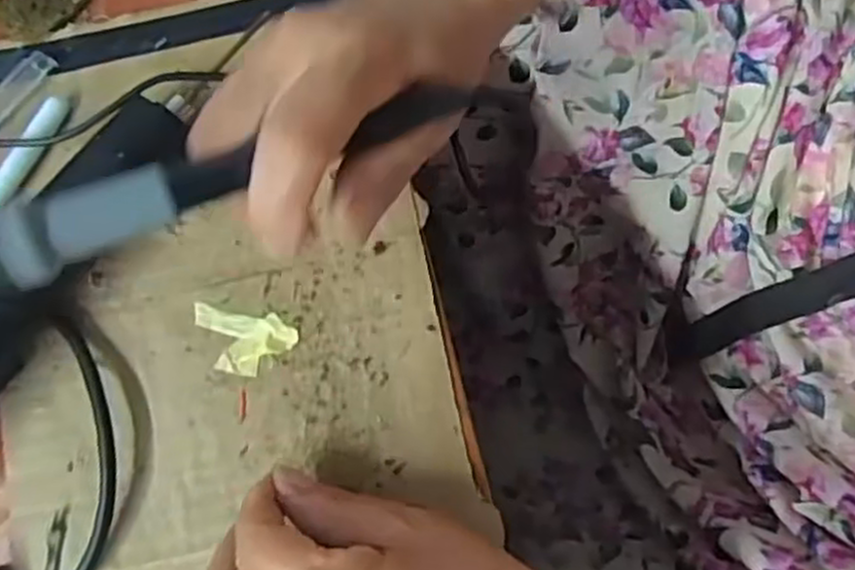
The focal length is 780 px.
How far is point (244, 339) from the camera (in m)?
0.327
